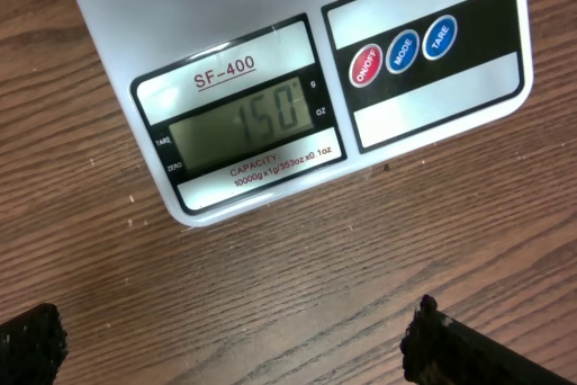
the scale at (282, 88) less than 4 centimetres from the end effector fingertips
No
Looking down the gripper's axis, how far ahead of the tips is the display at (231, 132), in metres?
0.065 metres
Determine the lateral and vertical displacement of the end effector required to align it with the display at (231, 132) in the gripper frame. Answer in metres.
Left 0.004 metres and up 0.033 metres
